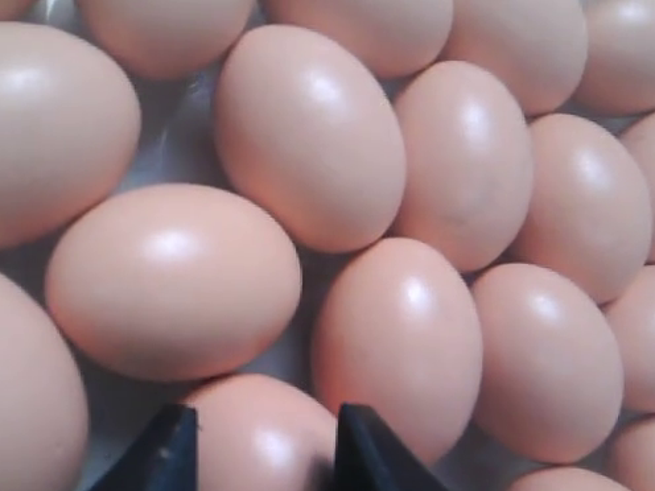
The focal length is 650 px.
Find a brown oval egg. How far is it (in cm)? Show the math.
Position in the image: (308, 133)
Edge pixels: (225, 65), (397, 208)
Size in pixels = √((397 − 225)² + (208 − 65)²) = 224 px
Real size ≈ 5.2 cm
Distance from the camera = focal length × real size ÷ size in pixels = 650 × 5.2 ÷ 224 = 15.1 cm
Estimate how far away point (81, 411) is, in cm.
11.7
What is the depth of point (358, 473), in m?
0.098
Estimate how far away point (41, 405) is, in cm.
10.8
